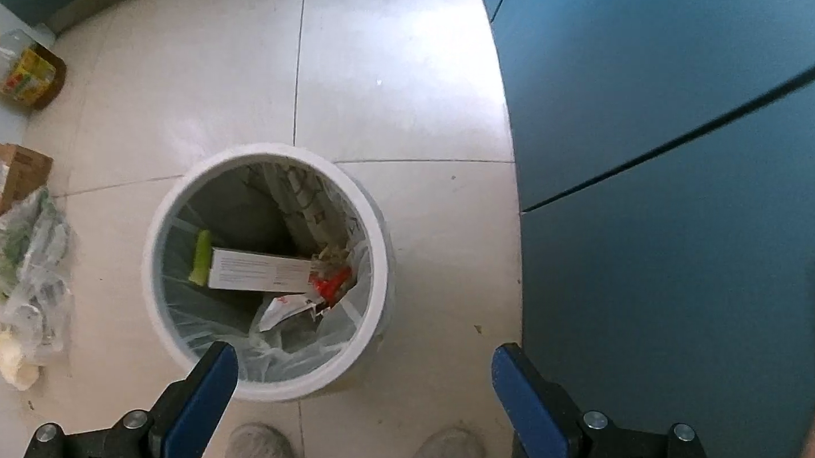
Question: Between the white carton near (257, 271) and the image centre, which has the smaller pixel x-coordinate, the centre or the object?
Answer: the object

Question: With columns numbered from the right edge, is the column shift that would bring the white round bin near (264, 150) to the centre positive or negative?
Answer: negative

